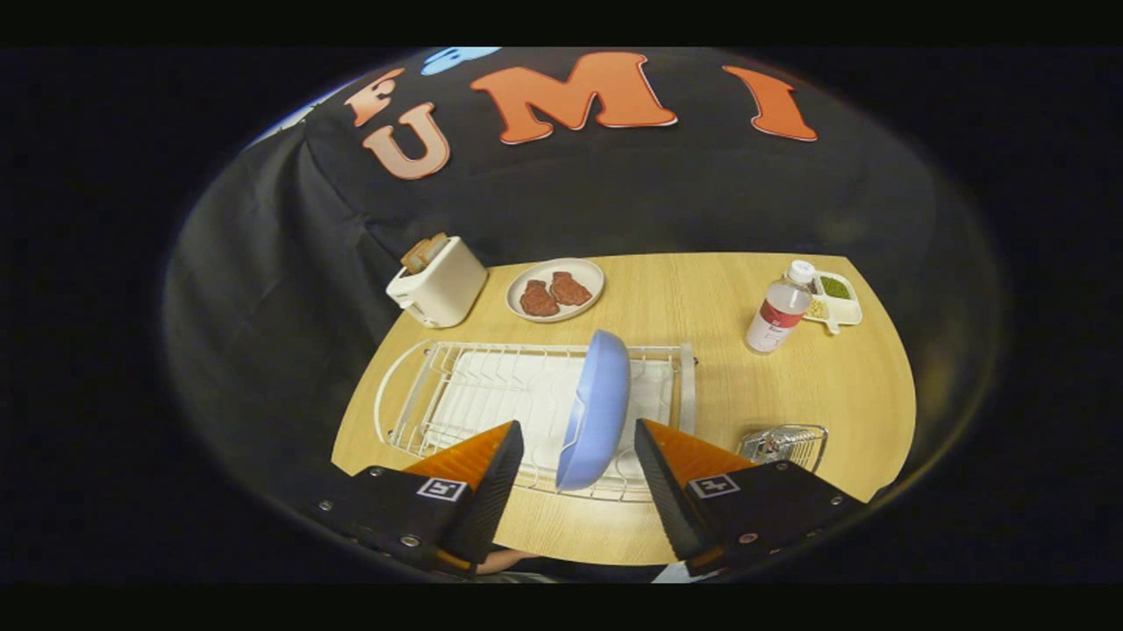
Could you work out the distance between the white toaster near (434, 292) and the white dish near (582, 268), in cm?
28.6
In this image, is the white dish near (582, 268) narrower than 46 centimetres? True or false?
true
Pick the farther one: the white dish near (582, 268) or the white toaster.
white dish
